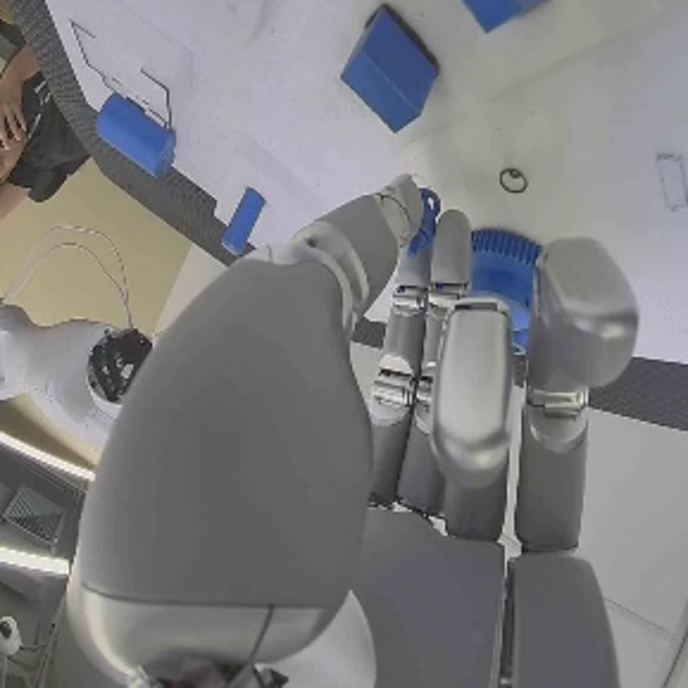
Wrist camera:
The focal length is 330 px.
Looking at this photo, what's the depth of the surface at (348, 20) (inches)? 3.0 inches
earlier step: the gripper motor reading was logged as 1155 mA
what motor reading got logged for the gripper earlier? the gripper motor reading was logged as 1155 mA.
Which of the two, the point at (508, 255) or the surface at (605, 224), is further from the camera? the point at (508, 255)
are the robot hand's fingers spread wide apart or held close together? they're held fairly close together, side by side.
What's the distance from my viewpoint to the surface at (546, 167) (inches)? 3.6 inches
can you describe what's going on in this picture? a grey robot hand is reaching over a white table with several blue objects scattered on it. a person's arm and dark clothing show at the left edge, along with part of a white robot-like arm.
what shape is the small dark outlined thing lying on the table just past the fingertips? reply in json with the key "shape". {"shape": "ring"}
